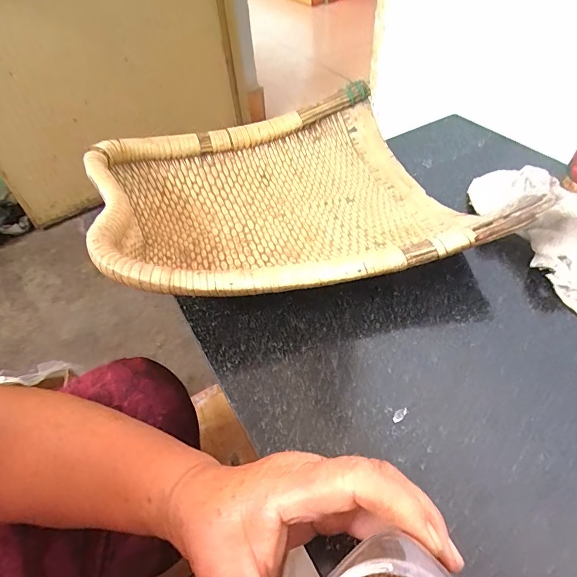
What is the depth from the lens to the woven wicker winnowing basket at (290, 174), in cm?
46.4
